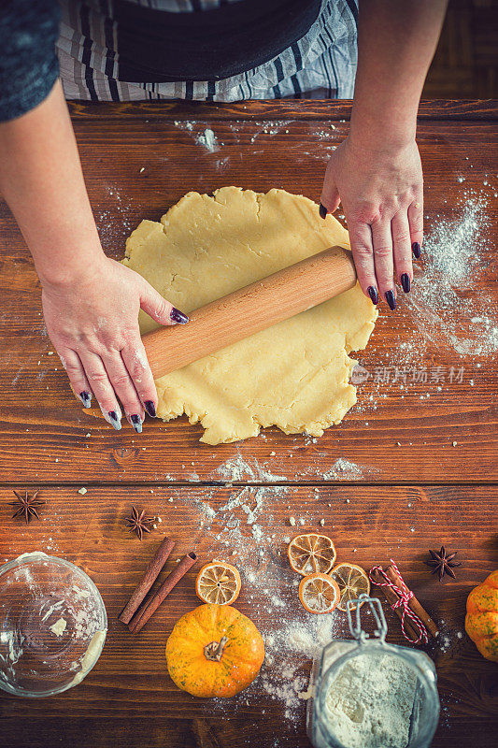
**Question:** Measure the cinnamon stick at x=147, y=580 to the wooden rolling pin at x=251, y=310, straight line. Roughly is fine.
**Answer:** About 29 cm.

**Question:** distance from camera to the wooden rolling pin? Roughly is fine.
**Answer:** Depth: 80 cm.

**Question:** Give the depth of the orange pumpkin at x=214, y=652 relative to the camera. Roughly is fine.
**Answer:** Its depth is about 75 cm.

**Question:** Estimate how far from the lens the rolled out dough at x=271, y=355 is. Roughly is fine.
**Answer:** Around 84 cm.

